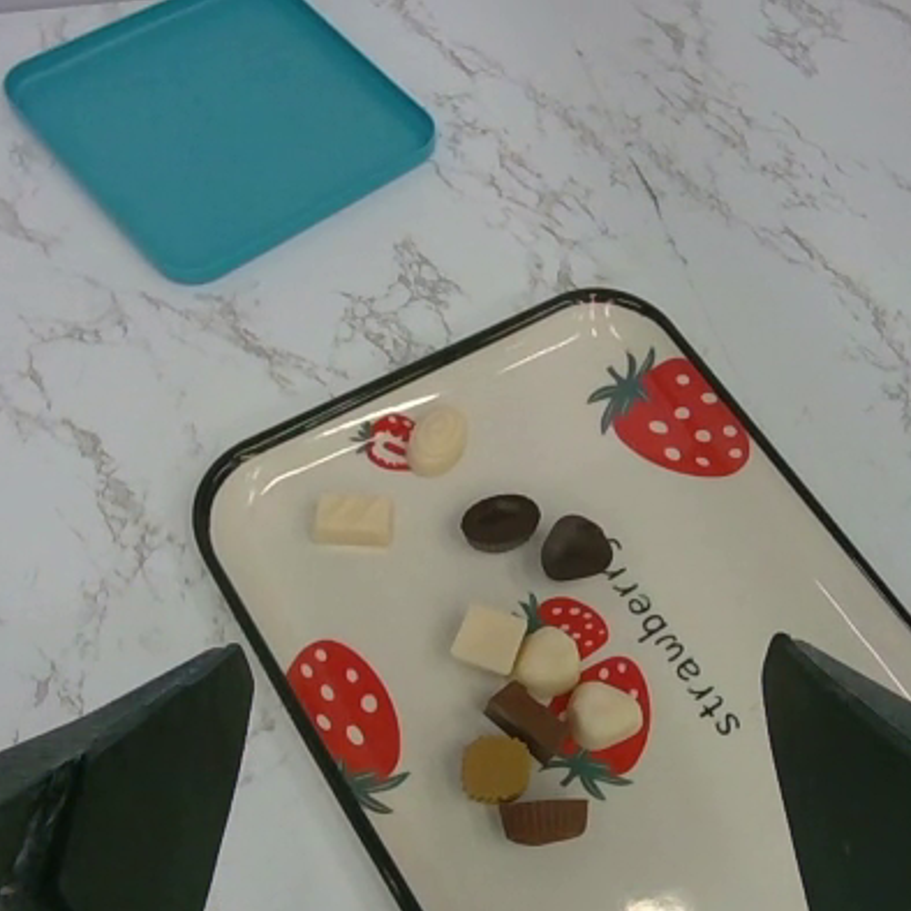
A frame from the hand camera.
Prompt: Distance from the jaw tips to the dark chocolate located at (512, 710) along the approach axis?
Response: 0.111 metres

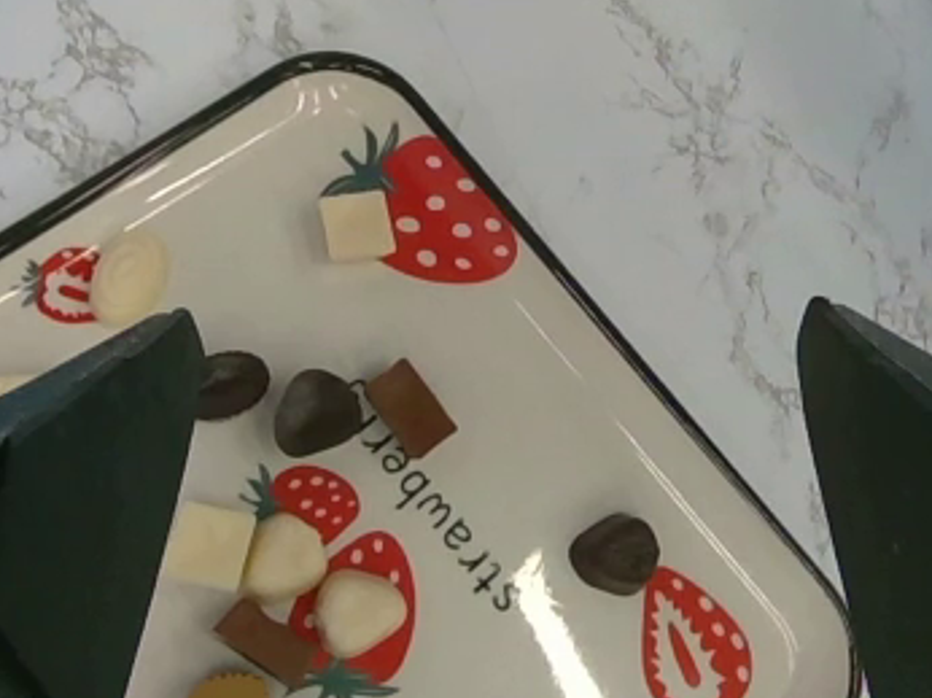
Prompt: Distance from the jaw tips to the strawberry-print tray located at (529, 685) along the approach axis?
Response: 0.032 metres

